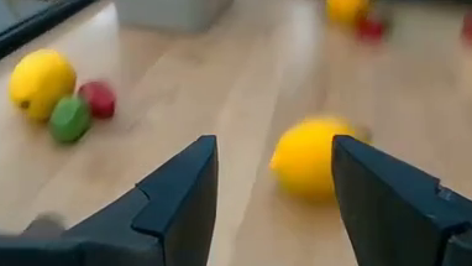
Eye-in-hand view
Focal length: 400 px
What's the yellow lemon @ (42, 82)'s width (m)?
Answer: I'd say 0.055 m.
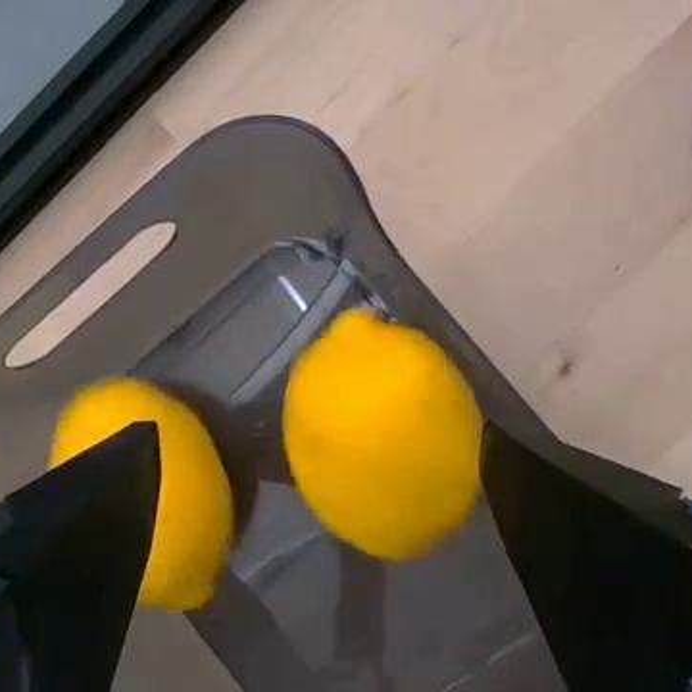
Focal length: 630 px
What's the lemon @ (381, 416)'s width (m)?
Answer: I'd say 0.059 m.
